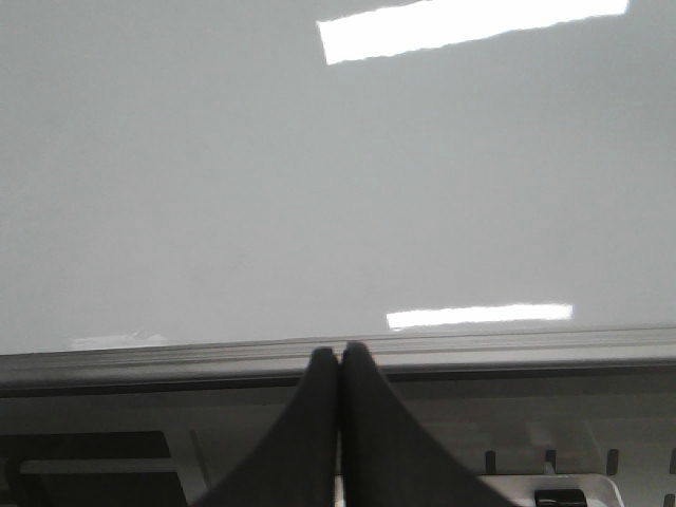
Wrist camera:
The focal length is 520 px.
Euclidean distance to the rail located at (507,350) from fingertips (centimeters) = 18.9
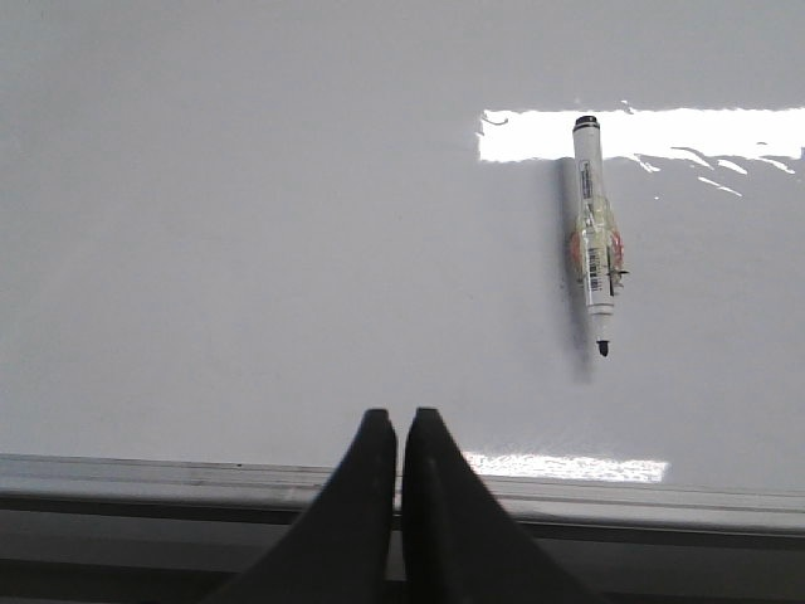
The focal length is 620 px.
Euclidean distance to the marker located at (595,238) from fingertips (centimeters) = 24.8
